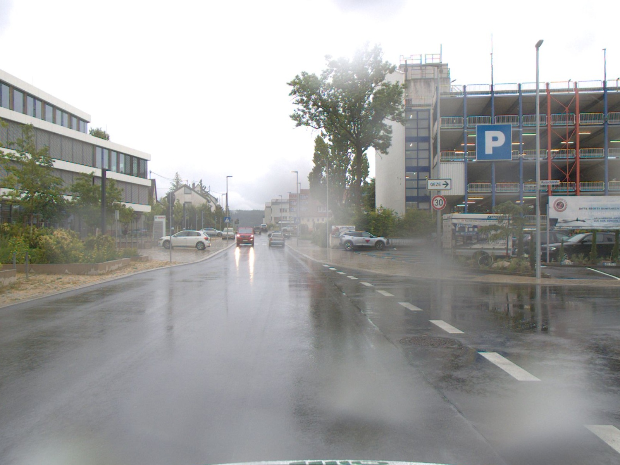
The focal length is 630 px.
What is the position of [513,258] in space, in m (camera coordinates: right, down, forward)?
(7.74, 0.94, 23.88)

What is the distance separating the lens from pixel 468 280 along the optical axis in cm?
2147

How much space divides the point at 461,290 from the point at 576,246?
623 centimetres

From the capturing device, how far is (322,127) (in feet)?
198

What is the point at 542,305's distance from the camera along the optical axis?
22218 millimetres

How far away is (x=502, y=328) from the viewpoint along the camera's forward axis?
86.5ft

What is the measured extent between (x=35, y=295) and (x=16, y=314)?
3.48 m

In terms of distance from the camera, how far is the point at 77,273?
838 inches

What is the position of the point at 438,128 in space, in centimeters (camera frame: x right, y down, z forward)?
(1258, -968, 6109)

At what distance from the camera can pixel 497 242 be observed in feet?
86.8

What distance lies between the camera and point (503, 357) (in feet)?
25.5

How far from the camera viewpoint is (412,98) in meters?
71.3

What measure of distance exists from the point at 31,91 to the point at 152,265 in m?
58.1

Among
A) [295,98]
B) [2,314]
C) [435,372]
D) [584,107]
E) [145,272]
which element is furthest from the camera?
[584,107]

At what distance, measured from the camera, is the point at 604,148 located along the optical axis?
195 ft

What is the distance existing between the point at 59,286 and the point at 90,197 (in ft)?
124

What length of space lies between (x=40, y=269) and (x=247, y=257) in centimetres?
4713

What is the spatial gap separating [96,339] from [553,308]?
23.2 m

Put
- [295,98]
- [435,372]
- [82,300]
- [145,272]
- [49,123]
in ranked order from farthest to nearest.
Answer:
[49,123], [295,98], [435,372], [145,272], [82,300]

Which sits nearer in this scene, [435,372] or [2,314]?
[2,314]

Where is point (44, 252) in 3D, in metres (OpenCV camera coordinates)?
(-9.14, 0.67, 21.49)

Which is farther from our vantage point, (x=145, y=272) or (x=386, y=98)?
(x=386, y=98)
